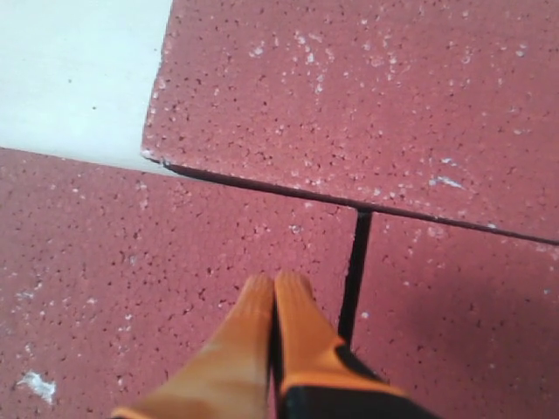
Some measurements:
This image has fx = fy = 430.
does pixel (240, 336) sit closer to the lens than pixel (555, 310) does Yes
What depth does the camera see pixel (226, 386) at (cm)? A rough figure will do. Spell it out. Seven centimetres
If you stretched a string from pixel (115, 305) straight to pixel (73, 290), how long would it be (cm)? A rough figure will do. Spell it out. Two centimetres
Can you measure pixel (555, 310) to pixel (473, 329) (cm)? A rough figure will do. Spell it out. Three centimetres
Report the depth value at pixel (73, 290). In cm, please. A rough figure will do. Spell it out. Eighteen centimetres
